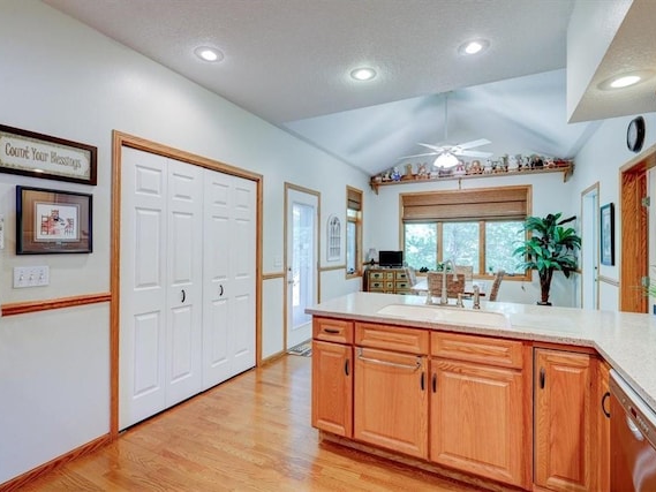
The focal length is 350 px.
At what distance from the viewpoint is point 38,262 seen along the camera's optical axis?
1.94 metres

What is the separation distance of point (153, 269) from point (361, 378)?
1.73 metres

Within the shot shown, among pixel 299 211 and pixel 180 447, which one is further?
pixel 299 211

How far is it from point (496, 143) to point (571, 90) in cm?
459

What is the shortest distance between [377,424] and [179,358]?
1699mm

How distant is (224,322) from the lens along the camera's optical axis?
3.33m

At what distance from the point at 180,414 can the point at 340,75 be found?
2.97 m

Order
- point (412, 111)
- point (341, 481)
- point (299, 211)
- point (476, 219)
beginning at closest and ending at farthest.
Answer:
point (341, 481), point (299, 211), point (412, 111), point (476, 219)

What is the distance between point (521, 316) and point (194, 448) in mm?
2226

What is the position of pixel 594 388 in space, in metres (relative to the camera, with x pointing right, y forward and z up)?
(1.23, 1.66, -0.66)

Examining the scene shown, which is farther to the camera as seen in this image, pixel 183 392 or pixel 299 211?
pixel 299 211

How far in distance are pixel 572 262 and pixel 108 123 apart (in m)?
6.46

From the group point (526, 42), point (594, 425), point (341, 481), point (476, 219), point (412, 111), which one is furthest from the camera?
point (476, 219)

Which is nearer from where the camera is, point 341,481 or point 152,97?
point 341,481

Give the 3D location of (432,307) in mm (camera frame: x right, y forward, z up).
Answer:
(716, 2425, -421)

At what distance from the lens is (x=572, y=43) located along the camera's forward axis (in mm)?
2107

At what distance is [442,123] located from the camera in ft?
20.9

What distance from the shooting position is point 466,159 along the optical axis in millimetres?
6671

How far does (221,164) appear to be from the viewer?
3255 millimetres

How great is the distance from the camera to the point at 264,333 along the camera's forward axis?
12.7ft

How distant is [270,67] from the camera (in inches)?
106

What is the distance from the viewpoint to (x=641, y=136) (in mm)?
2949

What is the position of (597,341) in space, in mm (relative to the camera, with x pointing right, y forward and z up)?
(1232, 1639, -439)
